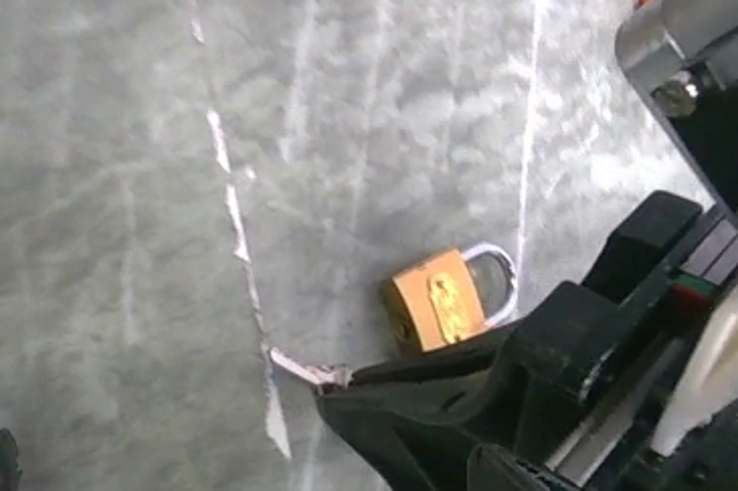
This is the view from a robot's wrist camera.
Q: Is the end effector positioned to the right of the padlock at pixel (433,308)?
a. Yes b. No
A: b
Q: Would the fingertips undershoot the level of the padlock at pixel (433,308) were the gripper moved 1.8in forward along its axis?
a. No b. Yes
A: b
